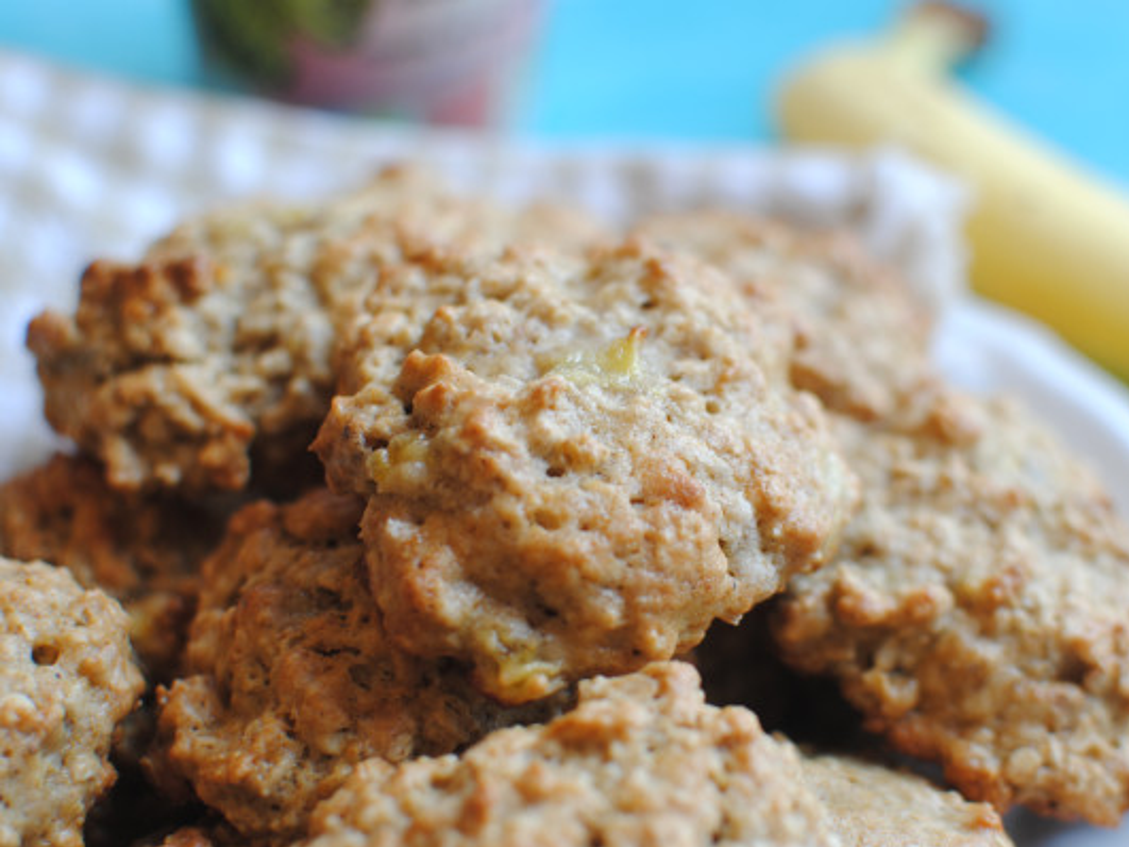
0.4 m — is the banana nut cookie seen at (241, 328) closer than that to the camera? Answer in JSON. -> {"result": true}
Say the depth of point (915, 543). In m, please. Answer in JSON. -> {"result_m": 0.221}
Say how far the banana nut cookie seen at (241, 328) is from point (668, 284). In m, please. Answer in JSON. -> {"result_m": 0.051}
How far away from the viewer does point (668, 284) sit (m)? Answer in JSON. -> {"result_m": 0.213}
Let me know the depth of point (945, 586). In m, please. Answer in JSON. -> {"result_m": 0.218}
